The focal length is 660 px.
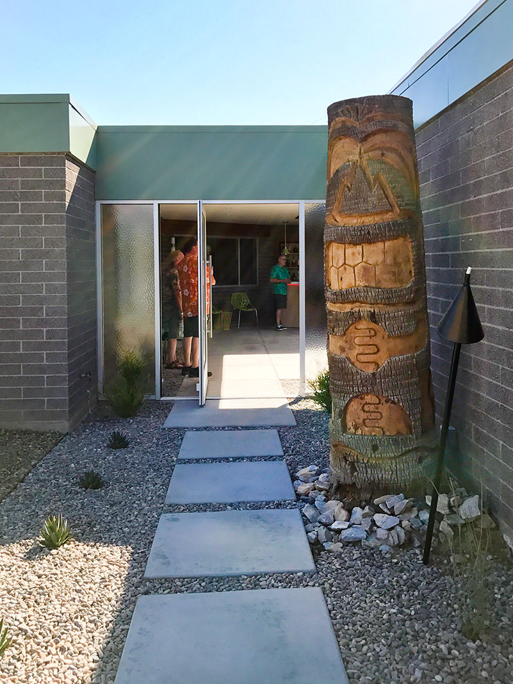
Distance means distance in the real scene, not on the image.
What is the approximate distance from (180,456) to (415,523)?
233 centimetres

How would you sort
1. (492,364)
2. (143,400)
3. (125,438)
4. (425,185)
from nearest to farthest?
1. (492,364)
2. (425,185)
3. (125,438)
4. (143,400)

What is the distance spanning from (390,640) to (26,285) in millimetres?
4837

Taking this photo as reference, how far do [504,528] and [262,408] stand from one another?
159 inches

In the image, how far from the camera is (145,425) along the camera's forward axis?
6.65 m

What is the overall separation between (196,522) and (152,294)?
14.0 feet

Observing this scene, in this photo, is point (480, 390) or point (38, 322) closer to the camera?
point (480, 390)

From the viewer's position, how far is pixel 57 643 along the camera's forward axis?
2.72m

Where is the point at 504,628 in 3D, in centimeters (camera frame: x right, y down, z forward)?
(103, 119, 276)

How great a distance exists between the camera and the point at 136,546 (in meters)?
3.73

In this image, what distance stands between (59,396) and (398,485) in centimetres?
362

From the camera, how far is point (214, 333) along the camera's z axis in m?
14.7

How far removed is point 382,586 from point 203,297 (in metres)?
4.64

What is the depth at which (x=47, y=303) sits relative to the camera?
630 centimetres

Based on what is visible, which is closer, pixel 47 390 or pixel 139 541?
pixel 139 541

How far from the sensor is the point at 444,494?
390 cm

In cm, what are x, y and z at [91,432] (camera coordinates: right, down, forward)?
(-160, 88, 642)

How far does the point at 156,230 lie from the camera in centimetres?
776

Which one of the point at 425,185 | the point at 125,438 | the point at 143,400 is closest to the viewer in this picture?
the point at 425,185

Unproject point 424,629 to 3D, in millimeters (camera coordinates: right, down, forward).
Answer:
(701, 1203, 2769)

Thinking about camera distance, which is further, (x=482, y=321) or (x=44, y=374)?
(x=44, y=374)

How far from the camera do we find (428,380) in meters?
4.19

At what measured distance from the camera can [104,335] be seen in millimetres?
7879
